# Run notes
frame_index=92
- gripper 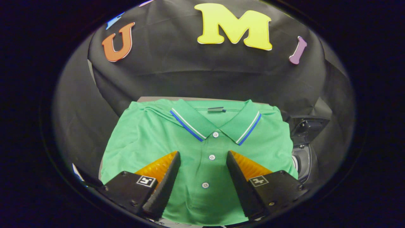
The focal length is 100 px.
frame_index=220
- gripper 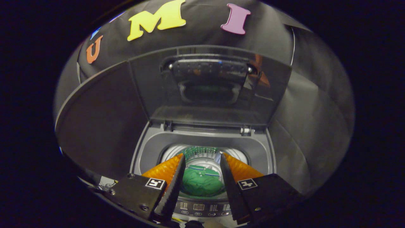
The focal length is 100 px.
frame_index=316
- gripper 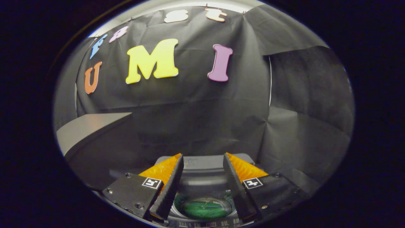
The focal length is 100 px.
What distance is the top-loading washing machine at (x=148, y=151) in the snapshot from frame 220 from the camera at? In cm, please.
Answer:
22.7
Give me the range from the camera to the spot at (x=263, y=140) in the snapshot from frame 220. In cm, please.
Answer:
26.5
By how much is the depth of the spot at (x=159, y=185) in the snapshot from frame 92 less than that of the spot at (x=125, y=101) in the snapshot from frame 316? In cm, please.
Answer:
44.7
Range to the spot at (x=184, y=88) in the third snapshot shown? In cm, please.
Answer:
56.0
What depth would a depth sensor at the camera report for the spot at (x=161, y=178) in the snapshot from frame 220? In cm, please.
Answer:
7.8
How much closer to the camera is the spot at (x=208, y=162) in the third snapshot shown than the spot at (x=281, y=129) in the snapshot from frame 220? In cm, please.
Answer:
18.4
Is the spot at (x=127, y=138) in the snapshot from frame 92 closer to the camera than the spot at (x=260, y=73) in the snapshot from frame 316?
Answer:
yes
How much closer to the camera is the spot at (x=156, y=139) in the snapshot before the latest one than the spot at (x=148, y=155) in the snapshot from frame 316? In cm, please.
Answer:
42.8
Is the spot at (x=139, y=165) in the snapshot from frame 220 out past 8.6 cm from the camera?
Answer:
yes
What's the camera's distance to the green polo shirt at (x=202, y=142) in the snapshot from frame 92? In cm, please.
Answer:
14.2
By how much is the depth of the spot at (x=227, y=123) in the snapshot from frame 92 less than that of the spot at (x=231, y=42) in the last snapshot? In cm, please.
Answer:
32.7
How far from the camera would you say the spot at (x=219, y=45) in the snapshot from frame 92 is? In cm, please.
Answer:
38.0
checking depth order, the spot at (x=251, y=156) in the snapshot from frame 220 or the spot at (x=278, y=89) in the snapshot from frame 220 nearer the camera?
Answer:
spot at (x=278, y=89) in the snapshot from frame 220
